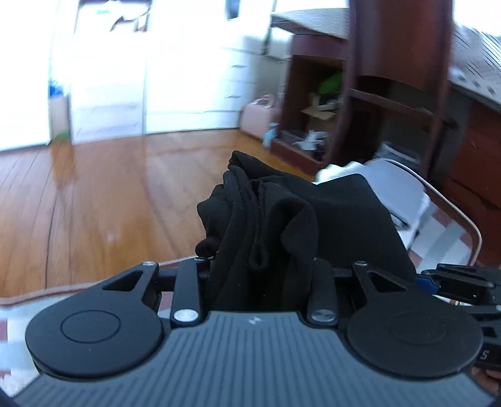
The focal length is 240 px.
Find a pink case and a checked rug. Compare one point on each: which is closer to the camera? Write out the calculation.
Pink case: at (260, 116), depth ~ 133.6 cm
Checked rug: at (445, 238), depth ~ 53.0 cm
Depths: 53.0 < 133.6
Closer to the camera: checked rug
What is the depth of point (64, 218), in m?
0.515
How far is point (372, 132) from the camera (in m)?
1.047
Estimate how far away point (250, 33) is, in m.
1.219
